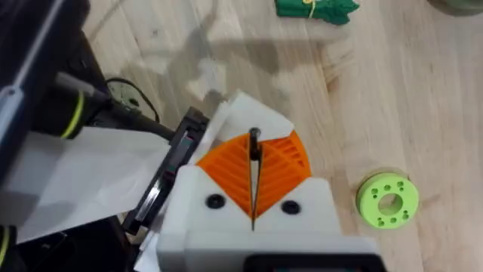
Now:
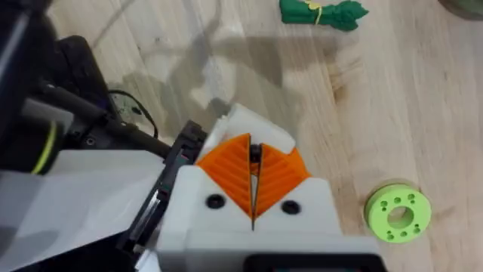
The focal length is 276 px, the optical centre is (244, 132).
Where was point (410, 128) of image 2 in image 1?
[398, 119]
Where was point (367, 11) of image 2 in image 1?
[358, 6]
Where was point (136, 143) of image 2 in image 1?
[141, 126]
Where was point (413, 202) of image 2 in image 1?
[402, 190]
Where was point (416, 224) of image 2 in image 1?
[405, 211]
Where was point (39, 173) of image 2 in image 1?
[68, 138]
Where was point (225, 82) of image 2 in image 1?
[221, 74]
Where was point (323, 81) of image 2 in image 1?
[316, 73]
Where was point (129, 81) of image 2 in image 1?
[126, 72]
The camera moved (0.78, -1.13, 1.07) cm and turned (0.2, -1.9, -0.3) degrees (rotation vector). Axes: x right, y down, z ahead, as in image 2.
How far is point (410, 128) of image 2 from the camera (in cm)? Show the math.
Match in image 1: (398, 119)
Lens distortion: small
With the camera's turn undone = (398, 119) rotated by (-0.2, 1.9, 0.3) degrees = (410, 121)
Parallax in y = 121 − 128 = -7 px, too small to triangulate
Estimated depth ≈ 38.2 cm
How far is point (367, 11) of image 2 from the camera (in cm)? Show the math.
Match in image 1: (358, 6)
Lens distortion: small
With the camera's turn undone = (358, 6) rotated by (-0.2, 1.9, 0.3) degrees = (369, 6)
Parallax in y = 6 − 11 = -5 px, too small to triangulate
Estimated depth ≈ 31.6 cm
